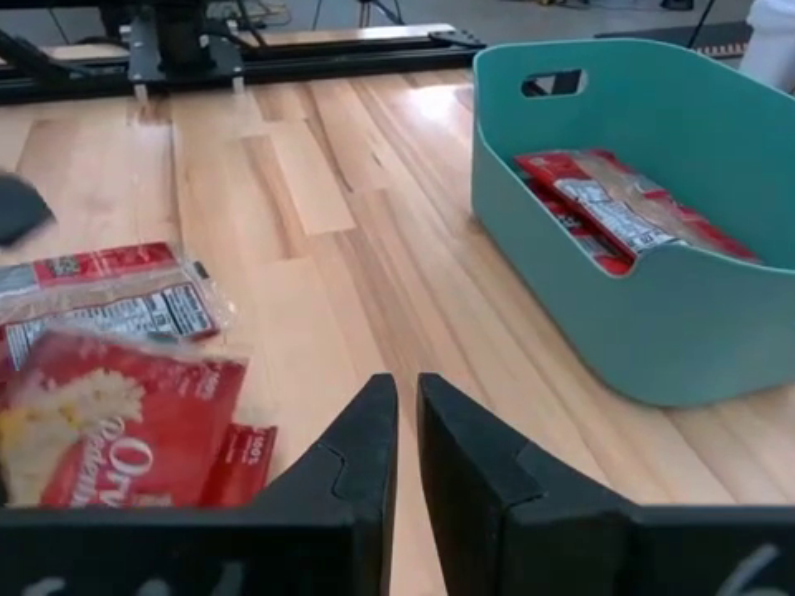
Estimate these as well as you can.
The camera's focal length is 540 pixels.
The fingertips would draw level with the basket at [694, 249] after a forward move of 12.1 centimeters.
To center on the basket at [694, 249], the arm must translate right.
